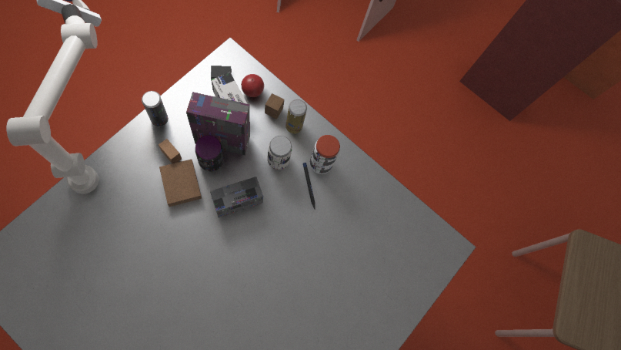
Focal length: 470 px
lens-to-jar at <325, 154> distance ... 1.30 meters
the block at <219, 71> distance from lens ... 1.48 meters
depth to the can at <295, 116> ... 1.35 meters
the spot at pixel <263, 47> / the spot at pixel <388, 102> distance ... 0.71 meters
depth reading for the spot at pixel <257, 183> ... 1.33 meters
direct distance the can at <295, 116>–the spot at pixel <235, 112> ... 0.19 meters
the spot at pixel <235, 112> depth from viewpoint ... 1.23 meters
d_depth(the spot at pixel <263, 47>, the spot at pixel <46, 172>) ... 0.34 meters
